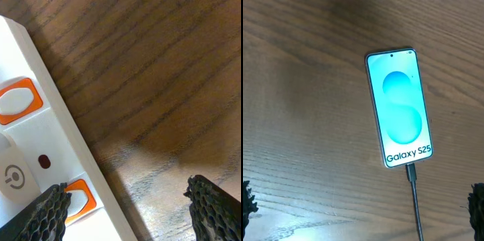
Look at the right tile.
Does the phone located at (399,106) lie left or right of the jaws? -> right
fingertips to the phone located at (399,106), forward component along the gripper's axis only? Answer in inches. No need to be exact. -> 7
